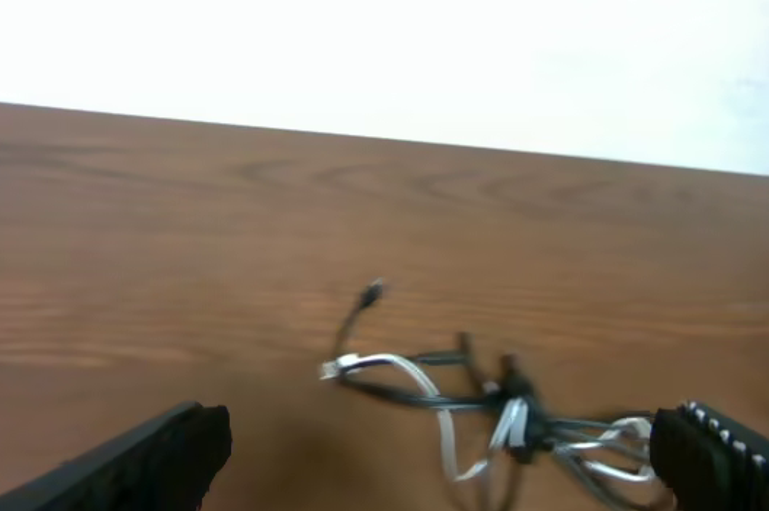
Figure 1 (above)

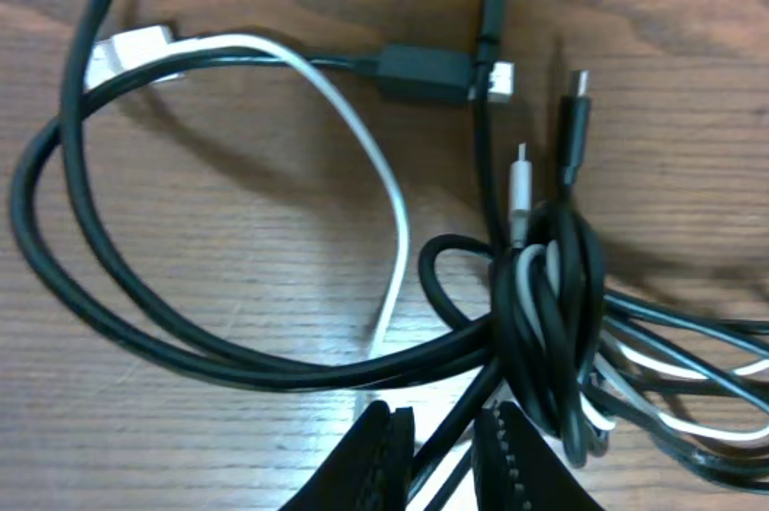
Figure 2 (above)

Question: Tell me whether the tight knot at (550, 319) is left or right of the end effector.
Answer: The lateral correction needed for the tight knot at (550, 319) is to the right.

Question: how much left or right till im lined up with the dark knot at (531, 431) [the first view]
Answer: Laterally, the dark knot at (531, 431) lies away from the gripper tips by 5.7 cm right.

